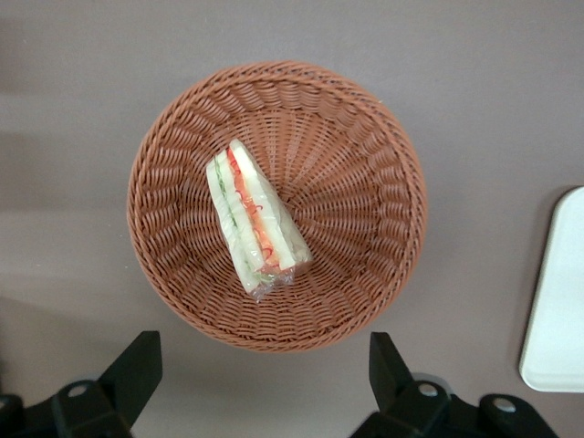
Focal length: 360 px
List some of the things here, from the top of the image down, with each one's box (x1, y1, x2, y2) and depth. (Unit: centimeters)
- brown wicker basket: [128, 62, 426, 351]; 37.7 cm
- wrapped sandwich: [206, 140, 312, 301]; 28.6 cm
- white plastic tray: [520, 187, 584, 392]; 44.7 cm

